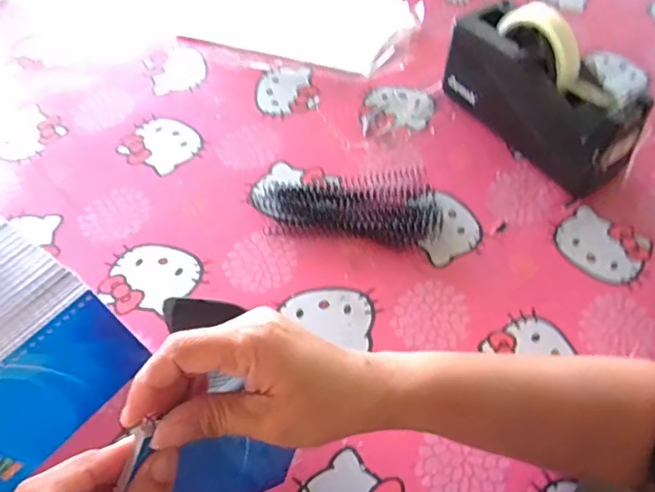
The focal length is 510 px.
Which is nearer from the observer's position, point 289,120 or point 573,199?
point 573,199

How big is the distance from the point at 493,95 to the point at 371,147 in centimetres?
13.4

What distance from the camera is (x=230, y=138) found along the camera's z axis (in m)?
0.55

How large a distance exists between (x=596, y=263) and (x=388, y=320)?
0.20 meters

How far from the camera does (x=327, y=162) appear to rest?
1.730ft

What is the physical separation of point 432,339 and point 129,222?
0.30 meters

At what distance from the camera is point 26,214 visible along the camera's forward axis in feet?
1.66

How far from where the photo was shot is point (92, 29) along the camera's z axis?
689 millimetres

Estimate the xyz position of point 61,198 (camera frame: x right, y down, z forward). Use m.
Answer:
(-0.261, -0.047, 0.518)

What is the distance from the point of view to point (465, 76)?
20.77 inches

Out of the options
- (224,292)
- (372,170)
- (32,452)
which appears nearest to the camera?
(32,452)

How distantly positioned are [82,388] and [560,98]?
0.47m

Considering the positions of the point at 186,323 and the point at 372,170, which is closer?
the point at 186,323

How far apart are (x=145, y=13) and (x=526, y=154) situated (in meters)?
0.55

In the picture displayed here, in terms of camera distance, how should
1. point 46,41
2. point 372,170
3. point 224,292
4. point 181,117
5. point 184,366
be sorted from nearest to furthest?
point 184,366
point 224,292
point 372,170
point 181,117
point 46,41

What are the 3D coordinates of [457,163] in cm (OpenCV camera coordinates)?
(13.4, -8.5, 51.6)

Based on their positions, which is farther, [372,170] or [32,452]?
[372,170]

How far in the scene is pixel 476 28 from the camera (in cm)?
49.5

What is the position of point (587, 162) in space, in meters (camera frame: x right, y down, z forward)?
(0.239, -0.077, 0.456)

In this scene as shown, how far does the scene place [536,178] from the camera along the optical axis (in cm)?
50.4

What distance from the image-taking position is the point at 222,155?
539 mm

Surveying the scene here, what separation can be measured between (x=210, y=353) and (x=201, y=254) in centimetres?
25.2

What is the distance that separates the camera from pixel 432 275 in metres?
0.45
